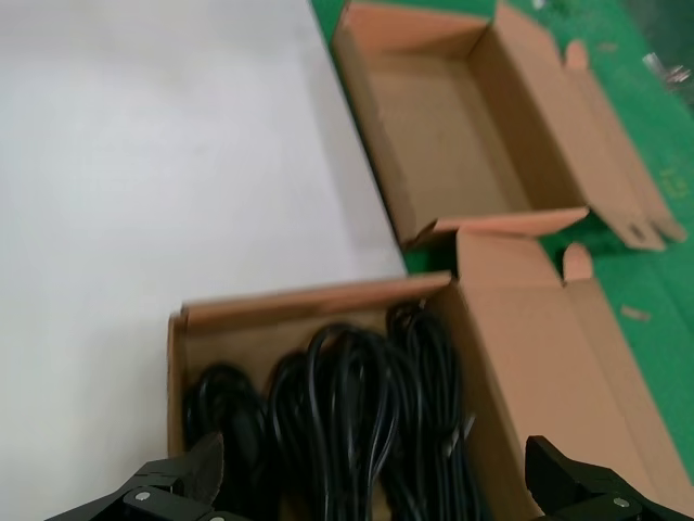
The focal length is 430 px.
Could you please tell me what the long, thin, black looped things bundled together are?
They are bundled black cables.
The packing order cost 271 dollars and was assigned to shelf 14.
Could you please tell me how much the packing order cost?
271 dollars
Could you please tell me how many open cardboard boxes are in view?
There are two open cardboard boxes.
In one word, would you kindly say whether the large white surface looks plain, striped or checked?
Plain
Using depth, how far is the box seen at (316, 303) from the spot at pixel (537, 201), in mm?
291 mm
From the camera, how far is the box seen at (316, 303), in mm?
268 mm
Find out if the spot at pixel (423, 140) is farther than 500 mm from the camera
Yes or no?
no
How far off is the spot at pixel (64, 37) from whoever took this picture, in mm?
328 mm
